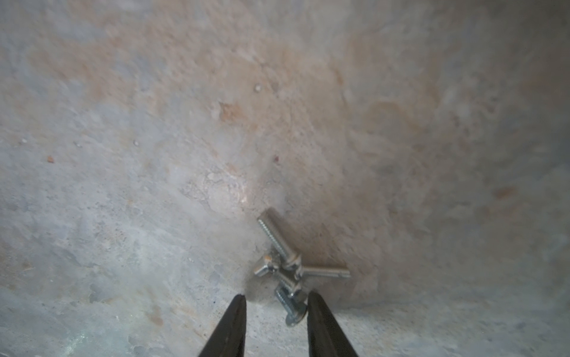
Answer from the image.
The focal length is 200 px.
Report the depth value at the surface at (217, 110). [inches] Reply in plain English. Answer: It's roughly 3 inches from the lens.
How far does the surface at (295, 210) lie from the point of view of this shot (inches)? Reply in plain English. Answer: 3 inches from the camera.
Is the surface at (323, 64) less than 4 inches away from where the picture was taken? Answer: Yes
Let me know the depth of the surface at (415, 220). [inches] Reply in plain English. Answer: The depth is 3 inches.
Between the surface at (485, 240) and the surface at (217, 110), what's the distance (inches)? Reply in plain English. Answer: That's roughly 4 inches.
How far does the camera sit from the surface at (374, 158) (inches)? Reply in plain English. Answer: Depth: 3 inches.
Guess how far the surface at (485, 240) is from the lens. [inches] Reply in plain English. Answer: Roughly 3 inches.
